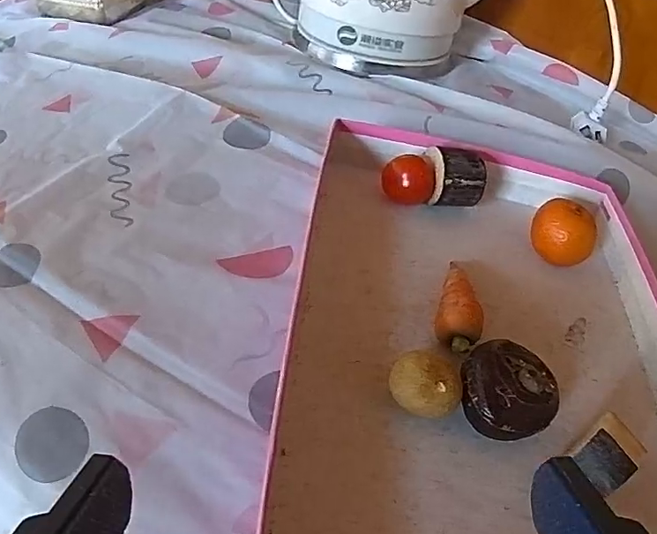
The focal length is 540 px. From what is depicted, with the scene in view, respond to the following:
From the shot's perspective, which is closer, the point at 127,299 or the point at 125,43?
the point at 127,299

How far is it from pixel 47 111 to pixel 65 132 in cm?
4.0

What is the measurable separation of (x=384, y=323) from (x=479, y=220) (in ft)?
0.360

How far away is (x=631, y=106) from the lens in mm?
473

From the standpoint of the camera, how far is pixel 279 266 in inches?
10.51

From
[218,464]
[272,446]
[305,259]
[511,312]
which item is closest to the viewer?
[272,446]

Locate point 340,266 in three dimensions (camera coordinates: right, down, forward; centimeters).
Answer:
(0.6, 0.0, 26.9)

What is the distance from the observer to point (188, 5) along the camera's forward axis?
53.2 centimetres

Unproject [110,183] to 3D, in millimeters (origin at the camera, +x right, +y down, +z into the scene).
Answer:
(-127, -50, 297)

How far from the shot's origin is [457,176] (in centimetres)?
29.7

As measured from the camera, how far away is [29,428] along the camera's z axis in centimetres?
18.2

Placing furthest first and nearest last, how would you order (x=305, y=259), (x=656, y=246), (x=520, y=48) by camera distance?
(x=520, y=48) → (x=656, y=246) → (x=305, y=259)

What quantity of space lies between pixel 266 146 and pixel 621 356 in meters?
0.247

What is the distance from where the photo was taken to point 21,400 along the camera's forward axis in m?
0.189

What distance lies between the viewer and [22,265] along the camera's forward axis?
24.0 cm

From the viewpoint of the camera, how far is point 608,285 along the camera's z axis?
0.296 meters

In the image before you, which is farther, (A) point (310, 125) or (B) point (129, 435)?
(A) point (310, 125)

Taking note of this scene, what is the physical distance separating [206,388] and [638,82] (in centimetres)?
52.1

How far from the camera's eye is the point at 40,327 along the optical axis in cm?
21.5

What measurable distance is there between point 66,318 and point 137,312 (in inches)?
1.30

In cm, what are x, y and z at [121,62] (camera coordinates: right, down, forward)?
(-17.6, -17.8, 41.8)

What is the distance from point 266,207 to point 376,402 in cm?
13.4

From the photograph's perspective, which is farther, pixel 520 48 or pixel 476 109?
pixel 520 48
